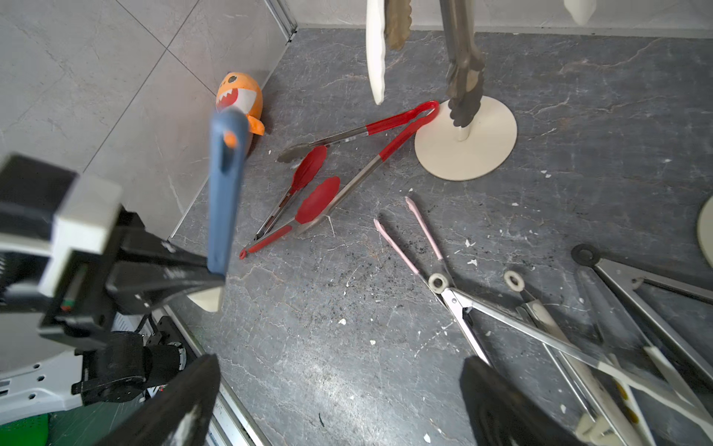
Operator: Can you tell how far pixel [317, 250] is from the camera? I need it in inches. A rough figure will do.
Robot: 17 inches, roughly.
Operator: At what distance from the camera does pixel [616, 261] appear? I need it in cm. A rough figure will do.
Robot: Estimated at 27 centimeters.
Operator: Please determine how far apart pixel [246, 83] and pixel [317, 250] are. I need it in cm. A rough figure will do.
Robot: Straight line: 38 centimeters.
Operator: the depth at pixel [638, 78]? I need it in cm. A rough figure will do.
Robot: It's about 32 centimeters away.
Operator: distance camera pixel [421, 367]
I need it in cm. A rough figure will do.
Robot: Maybe 31 centimeters.
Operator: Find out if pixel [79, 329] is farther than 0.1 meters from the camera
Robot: Yep.
